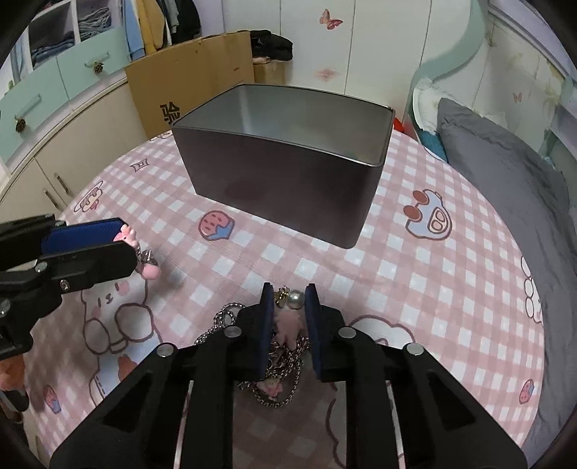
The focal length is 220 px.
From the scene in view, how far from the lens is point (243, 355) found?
0.069m

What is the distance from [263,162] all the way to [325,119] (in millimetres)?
92

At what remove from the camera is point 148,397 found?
4.2 cm

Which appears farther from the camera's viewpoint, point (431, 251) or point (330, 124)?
point (330, 124)

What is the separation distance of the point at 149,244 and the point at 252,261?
0.086 m

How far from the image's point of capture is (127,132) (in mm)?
711

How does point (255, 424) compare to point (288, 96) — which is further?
point (288, 96)

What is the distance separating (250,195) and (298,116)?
0.093 m

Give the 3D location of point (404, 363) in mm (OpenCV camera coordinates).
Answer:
(40, 44, 60)

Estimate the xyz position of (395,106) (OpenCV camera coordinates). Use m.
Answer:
(0.630, -0.750, 1.043)

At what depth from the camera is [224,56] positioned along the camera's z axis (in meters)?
0.556

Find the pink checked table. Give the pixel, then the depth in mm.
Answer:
[415, 289], 125 mm

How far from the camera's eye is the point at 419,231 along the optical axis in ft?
0.497

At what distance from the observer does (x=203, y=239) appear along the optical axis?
0.494ft

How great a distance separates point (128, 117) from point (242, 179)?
97.2 centimetres

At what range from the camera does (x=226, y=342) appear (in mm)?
71

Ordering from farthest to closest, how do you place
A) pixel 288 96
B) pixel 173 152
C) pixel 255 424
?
pixel 173 152 → pixel 288 96 → pixel 255 424

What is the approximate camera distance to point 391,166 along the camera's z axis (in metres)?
0.197
